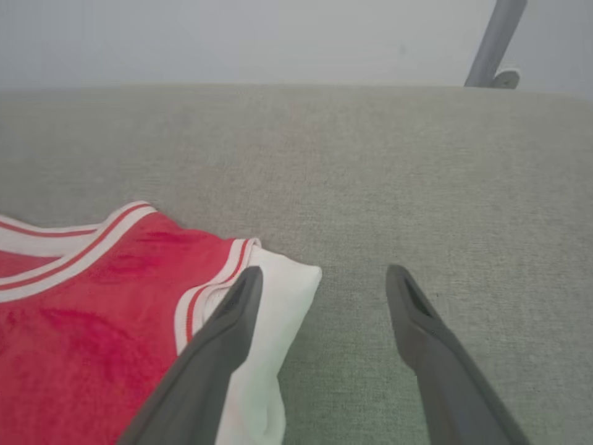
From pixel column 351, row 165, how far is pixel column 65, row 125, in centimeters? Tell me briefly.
Looks like 27.0 cm.

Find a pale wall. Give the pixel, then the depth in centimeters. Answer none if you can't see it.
column 170, row 38, 40.6 cm

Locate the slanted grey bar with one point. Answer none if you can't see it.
column 493, row 38

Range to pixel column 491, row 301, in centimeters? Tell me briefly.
Looks like 17.2 cm.

